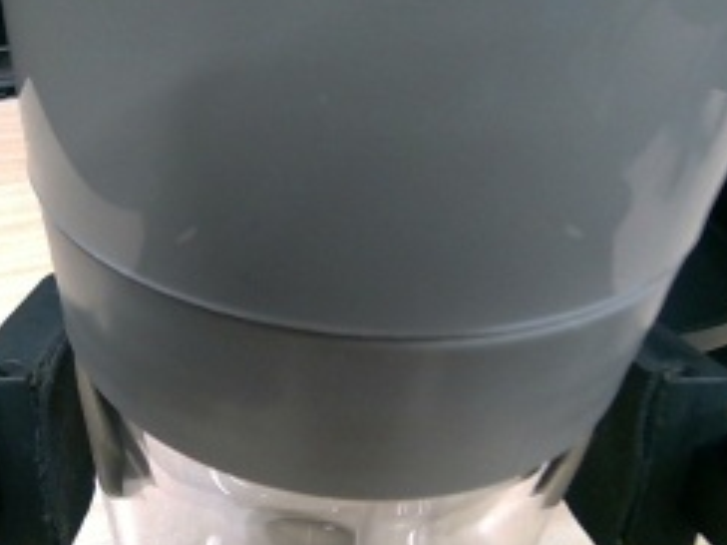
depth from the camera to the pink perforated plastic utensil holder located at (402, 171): pink perforated plastic utensil holder not found
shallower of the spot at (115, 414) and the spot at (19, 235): the spot at (115, 414)
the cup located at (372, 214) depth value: 5 centimetres
